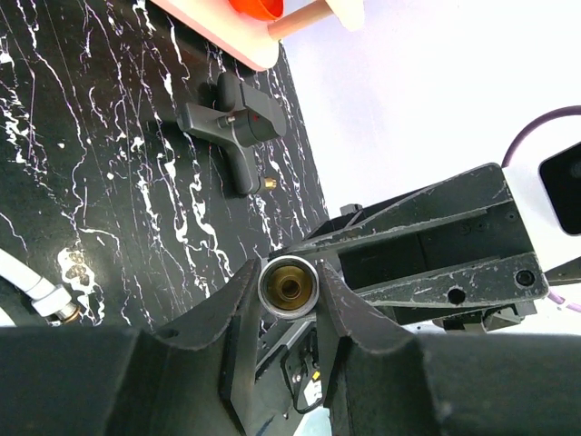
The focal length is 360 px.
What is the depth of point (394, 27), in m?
0.715
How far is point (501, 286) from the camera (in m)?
0.166
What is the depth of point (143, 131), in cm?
38.5
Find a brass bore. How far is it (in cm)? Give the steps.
Location: (289, 283)
Opposite edges: (279, 308), (298, 267)
Size in the image = √((298 − 279)² + (308 − 267)²) = 45 px
Actual size ≈ 1.7 cm
Distance from the camera = focal length × actual size / size in the image = 360 × 1.7 / 45 = 13.6 cm
